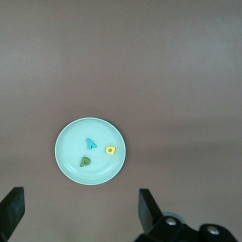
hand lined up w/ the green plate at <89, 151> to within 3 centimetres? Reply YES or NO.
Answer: NO
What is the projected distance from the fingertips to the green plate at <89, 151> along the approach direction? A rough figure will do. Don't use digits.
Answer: Forty centimetres
